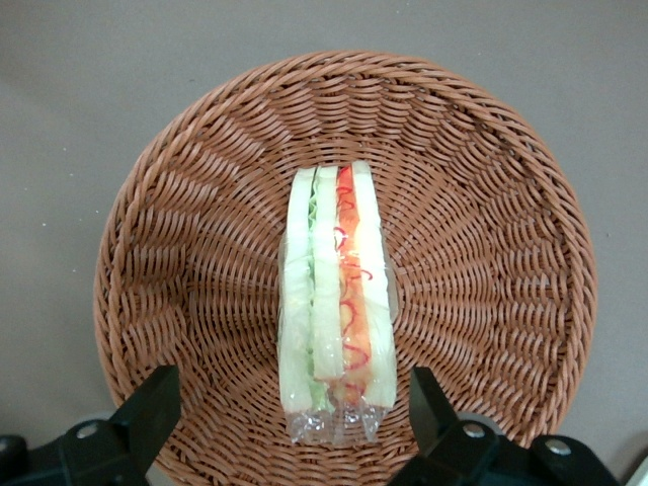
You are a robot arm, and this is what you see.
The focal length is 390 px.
What's the range from the camera to the sandwich at (x=335, y=305)? In cm, please. A rough figure will do. Leave out the unit. 18
From this vantage point, how far off is pixel (x=215, y=18)? In cm, please. A rough figure will do. Leave out the unit. 26
Judging by depth only, is pixel (x=446, y=191) nearer to the viewer than pixel (x=71, y=437)? nope
How far does the camera sit from the basket at (x=181, y=233)? In cm, please. A rough figure will do. Leave out the unit. 25
Pixel (x=512, y=95) is how far from the camera? In cm, please. A rough figure will do. Leave out the unit. 28
Determine the distance from the basket at (x=181, y=233) to the sandwich at (x=335, y=305). In cm, please. A rough figure will do. Leave out the unit. 13
How far from the camera would you say pixel (x=58, y=268) is? In cm, please. A rough figure will do. Leave out the unit. 27
Compute the depth of pixel (x=258, y=125) in camera coordinates. In cm, please. A rough figure will do. Leave out the unit. 24
